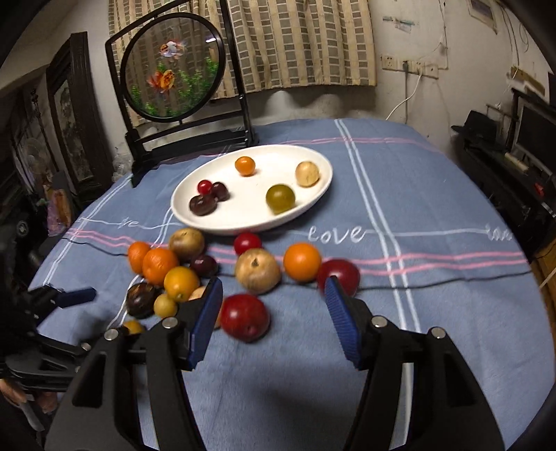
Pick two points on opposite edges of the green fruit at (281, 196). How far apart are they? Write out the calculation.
Real size ≈ 3.6 cm
Endpoints: (267, 204), (293, 191)
Size in pixels = sqrt((293 - 267)^2 + (204 - 191)^2) = 29 px
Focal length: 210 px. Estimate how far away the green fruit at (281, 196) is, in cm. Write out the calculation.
Depth = focal length * real size / size in pixels = 210 * 3.6 / 29 = 26.1 cm
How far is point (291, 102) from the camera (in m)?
0.967
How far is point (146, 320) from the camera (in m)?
0.189
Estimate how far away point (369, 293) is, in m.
0.175
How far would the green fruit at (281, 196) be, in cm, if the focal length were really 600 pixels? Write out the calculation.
Depth = focal length * real size / size in pixels = 600 * 3.6 / 29 = 74.5 cm
